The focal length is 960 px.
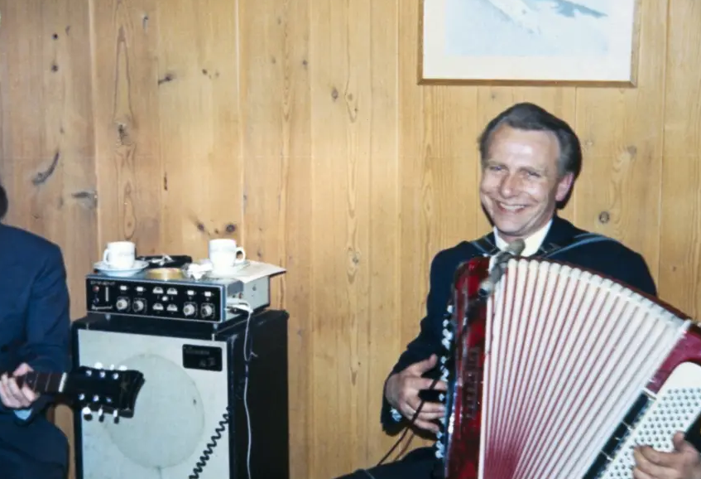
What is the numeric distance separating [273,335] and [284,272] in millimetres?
178

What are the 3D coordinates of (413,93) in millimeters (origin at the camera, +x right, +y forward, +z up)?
(155, 2384, 362)

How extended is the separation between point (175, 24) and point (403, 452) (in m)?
1.28

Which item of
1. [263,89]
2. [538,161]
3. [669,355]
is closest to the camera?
[669,355]

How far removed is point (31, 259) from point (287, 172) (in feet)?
2.23

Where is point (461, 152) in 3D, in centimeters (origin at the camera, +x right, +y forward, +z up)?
(27, 237, 21)

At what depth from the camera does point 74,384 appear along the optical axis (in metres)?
2.15

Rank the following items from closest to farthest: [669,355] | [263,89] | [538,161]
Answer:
[669,355]
[538,161]
[263,89]

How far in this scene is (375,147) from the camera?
7.96 feet

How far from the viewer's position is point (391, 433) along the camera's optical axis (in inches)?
98.7

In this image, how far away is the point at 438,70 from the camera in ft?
7.73

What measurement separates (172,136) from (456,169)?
77 centimetres

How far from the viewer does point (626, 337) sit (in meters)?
1.65

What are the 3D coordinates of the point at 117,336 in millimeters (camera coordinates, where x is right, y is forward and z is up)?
(-570, 2314, -238)

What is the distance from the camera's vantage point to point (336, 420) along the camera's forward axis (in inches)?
101

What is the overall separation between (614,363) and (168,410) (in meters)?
1.12

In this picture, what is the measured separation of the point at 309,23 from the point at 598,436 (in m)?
1.28

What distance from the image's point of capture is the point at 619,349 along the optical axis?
1654 mm

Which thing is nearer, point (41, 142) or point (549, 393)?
point (549, 393)

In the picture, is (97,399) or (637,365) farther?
(97,399)

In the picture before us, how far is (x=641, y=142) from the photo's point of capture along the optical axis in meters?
2.25

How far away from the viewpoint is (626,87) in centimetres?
224

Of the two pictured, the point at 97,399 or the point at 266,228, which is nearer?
the point at 97,399
